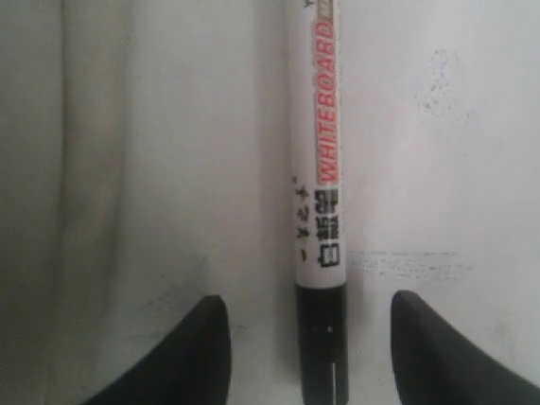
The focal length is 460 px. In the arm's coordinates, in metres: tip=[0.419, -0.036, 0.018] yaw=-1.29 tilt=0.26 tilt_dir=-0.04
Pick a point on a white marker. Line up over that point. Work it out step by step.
White marker: pixel (320, 189)
Going straight down, the gripper lands at: (304, 330)
Offset right in the image ≈ 0.003 m
Offset up in the image ≈ 0.038 m
Image right, in the arm's axes = (cos(yaw), sin(yaw)) = (cos(-1.29), sin(-1.29)) = (0.277, -0.961)
Image up, in the arm's axes = (-sin(yaw), cos(yaw)) = (0.961, 0.277)
Move = offset right × image right + offset up × image up = 0.003 × (0.277, -0.961) + 0.038 × (0.961, 0.277) = (0.037, 0.008) m
Target = tip + move = (0.419, -0.036) + (0.037, 0.008) = (0.456, -0.028) m
Length of the move = √(0.037² + 0.008²) = 0.038 m
Lined up before moving (within 0.02 m)? 0.038 ≥ 0.02, so no
